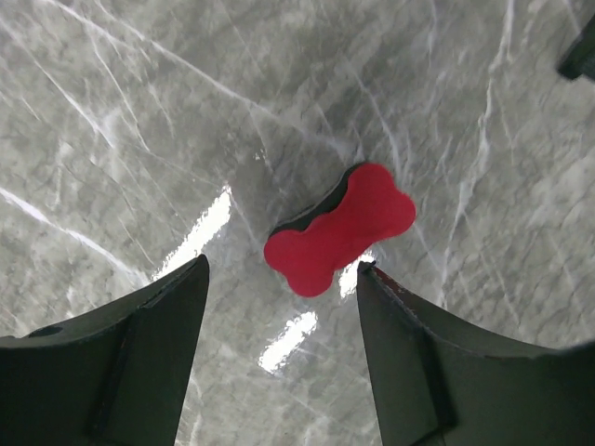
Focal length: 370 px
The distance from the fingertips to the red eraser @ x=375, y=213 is 5.1 centimeters.
